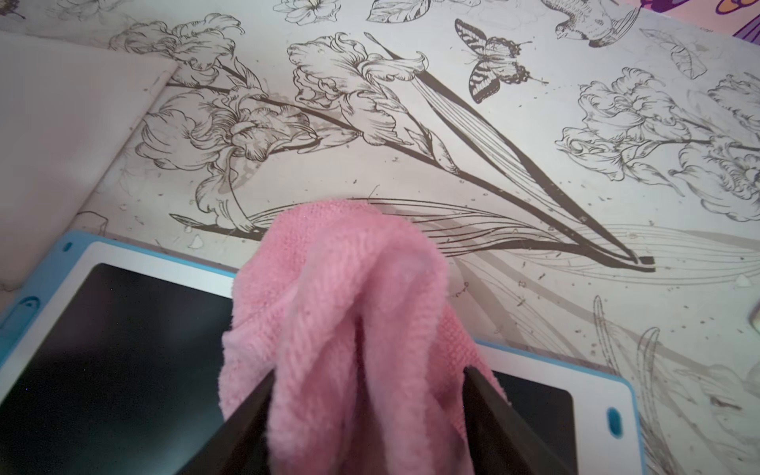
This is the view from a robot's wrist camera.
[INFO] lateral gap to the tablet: left: 0.122 m
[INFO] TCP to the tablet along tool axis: 0.030 m
